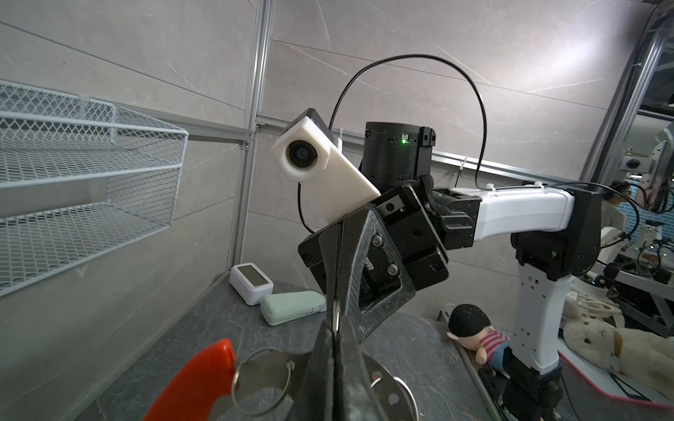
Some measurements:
* **which nearer the surface at (x=245, y=304) or the surface at (x=101, y=338):** surface at (x=101, y=338)
* **which nearer the surface at (x=551, y=240) or the surface at (x=245, y=27):** surface at (x=551, y=240)
* **which nearer the surface at (x=518, y=156) or the surface at (x=290, y=157):** surface at (x=290, y=157)
* **depth at the surface at (x=457, y=171) (mm):** 716
* **true distance the surface at (x=101, y=338) to the surface at (x=518, y=156) (mm):** 1034
* **3D dist the surface at (x=290, y=157) to the surface at (x=457, y=171) (mm):** 680
